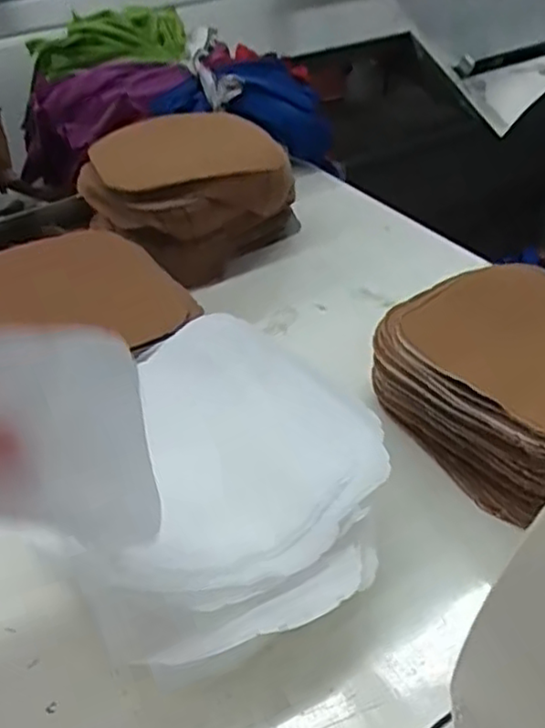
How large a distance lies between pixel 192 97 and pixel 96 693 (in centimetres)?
53.4

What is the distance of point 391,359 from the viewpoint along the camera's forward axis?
1.364 feet

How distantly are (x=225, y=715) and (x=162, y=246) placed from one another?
35.6cm

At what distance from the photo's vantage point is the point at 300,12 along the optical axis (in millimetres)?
1128

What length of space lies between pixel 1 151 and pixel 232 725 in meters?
0.525

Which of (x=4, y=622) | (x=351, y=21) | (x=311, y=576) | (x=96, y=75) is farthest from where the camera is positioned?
(x=351, y=21)

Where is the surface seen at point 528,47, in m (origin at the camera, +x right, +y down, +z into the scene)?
(0.412, -0.508, 1.159)

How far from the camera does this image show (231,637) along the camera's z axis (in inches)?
10.81

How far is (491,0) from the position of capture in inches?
47.97

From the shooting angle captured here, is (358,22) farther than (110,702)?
Yes

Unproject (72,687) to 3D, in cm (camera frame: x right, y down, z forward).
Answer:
(-9.0, 14.5, 30.4)

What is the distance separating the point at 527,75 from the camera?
1137mm

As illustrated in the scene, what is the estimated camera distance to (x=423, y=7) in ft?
3.736

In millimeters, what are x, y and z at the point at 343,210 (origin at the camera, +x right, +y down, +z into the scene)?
(66, -142, 656)

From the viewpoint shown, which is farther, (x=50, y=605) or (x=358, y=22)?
(x=358, y=22)

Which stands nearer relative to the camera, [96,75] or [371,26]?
[96,75]

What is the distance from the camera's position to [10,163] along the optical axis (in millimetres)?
638

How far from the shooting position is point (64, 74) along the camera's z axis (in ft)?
2.257

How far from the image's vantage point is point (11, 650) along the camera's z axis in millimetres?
318

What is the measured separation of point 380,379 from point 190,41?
1.551 ft

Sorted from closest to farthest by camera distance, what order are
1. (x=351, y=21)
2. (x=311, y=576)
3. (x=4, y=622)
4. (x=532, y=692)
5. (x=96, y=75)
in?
(x=532, y=692), (x=311, y=576), (x=4, y=622), (x=96, y=75), (x=351, y=21)

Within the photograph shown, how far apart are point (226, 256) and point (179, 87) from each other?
19.4 cm

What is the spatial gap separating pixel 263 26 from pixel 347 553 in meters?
1.014
